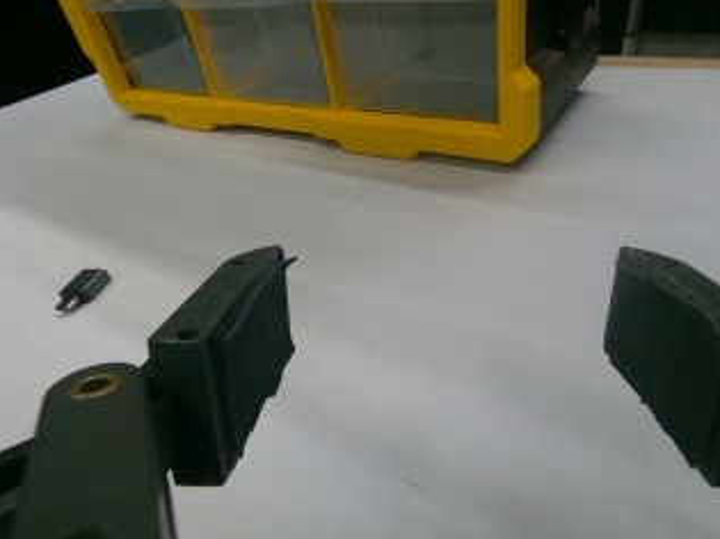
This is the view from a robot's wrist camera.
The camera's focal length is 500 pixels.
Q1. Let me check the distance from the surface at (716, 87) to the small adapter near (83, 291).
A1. 41.6 cm

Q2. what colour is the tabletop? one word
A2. White

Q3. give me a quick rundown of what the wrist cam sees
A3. Two dark gripper fingers are open over a white surface. A small black item with a short tip lies to the left, and a yellow-framed unit with clear-fronted compartments stands at the back. The background behind it is mostly dark.

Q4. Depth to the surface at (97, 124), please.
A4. 48.0 cm

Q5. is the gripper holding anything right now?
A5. No, it's empty.

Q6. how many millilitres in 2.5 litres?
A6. 2500 ml

